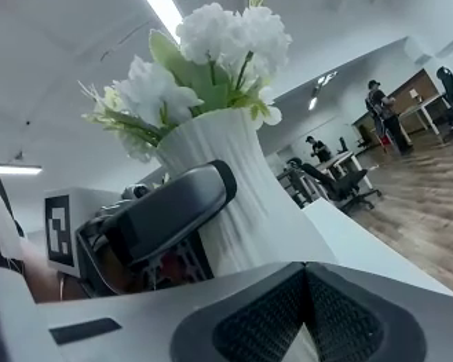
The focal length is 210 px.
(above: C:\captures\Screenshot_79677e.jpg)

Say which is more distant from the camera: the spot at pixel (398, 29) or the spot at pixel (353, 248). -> The spot at pixel (398, 29)
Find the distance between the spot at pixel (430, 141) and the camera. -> About 2.49 m
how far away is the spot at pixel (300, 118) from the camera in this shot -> About 4.35 m
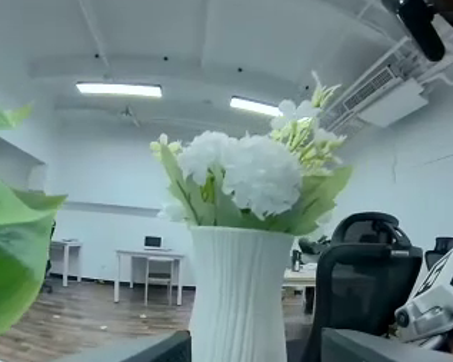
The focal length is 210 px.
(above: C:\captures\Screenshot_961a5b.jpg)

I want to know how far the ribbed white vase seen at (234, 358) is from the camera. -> About 0.11 m
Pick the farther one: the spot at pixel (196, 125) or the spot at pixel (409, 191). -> The spot at pixel (196, 125)
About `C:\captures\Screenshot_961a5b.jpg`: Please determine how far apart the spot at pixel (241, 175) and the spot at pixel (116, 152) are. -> About 4.32 m
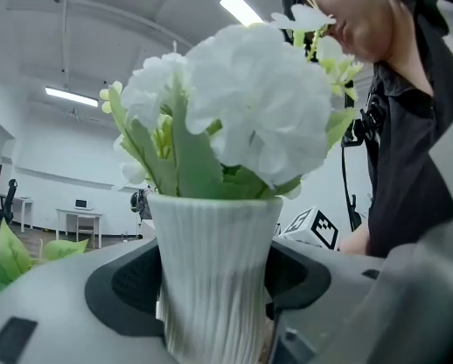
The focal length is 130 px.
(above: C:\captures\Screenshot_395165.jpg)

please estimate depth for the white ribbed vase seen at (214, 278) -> About 0.07 m
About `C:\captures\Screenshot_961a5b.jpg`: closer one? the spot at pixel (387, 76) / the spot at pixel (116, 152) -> The spot at pixel (387, 76)
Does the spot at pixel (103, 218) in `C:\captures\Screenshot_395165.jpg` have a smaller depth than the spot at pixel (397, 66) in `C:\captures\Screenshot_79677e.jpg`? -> Yes
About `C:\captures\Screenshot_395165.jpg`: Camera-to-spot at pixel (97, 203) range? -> About 2.38 m
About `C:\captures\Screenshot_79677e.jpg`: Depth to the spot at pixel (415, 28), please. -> About 2.18 m
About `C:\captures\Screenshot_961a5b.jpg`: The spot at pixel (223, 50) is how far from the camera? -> About 2.80 m
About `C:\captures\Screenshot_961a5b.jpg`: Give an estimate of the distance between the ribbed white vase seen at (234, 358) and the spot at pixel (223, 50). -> About 3.28 m
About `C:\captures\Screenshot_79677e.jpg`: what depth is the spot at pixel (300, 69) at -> About 3.16 m
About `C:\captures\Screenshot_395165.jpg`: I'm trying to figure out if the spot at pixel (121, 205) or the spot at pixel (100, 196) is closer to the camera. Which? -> The spot at pixel (100, 196)
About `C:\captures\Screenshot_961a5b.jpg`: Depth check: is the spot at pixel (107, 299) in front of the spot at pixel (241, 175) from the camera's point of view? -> No
